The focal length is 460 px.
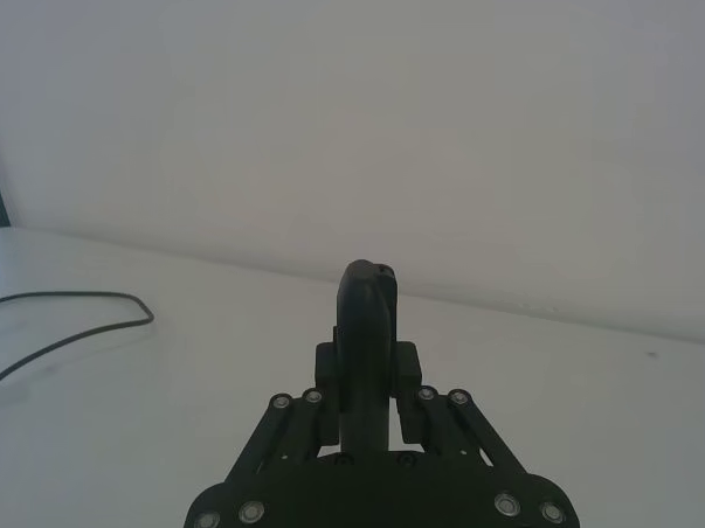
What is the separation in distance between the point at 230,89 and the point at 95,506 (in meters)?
0.399

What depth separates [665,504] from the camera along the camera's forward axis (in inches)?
11.37

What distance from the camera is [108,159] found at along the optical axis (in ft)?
1.880

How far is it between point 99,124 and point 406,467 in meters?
0.590

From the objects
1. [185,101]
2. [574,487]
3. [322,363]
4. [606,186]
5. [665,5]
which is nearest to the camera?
[322,363]

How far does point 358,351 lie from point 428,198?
356mm

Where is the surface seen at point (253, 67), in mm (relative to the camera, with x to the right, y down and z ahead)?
(-103, -205, 472)

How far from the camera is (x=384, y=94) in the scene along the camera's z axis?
0.448 metres

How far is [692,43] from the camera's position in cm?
36.7

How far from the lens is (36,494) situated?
27.2cm

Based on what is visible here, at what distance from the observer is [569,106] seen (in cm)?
41.0

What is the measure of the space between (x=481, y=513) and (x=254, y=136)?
47.3 cm

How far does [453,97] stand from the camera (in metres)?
0.433

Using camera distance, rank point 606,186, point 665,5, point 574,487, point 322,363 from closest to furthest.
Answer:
point 322,363, point 574,487, point 665,5, point 606,186

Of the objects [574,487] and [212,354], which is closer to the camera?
[574,487]

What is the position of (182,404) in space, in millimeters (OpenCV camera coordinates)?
(-128, 106, 344)

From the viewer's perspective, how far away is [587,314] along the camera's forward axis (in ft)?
1.607

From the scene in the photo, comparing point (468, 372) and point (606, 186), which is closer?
point (468, 372)

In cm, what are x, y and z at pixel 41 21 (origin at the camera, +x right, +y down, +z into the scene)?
(-35.6, -27.8, 51.4)

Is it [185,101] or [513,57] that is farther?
[185,101]

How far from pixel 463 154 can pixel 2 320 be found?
18.71 inches

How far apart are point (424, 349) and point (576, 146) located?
23.4cm

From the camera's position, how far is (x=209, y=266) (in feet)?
1.843
